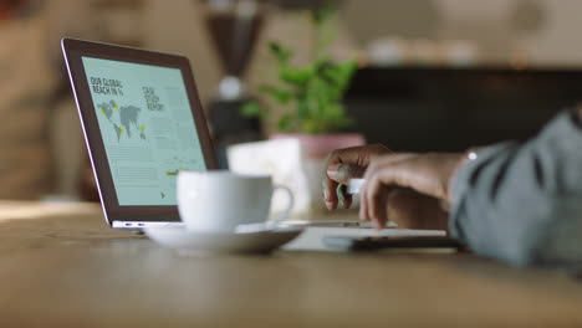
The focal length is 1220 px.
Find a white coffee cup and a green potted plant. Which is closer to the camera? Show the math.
White coffee cup: pixel (226, 200), depth ~ 114.9 cm
Green potted plant: pixel (310, 92), depth ~ 209.3 cm
Depths: 114.9 < 209.3
Closer: white coffee cup
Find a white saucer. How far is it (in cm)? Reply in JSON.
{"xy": [223, 239], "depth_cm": 109.5}
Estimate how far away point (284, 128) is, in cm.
214.5
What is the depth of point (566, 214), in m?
0.994
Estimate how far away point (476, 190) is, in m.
1.052
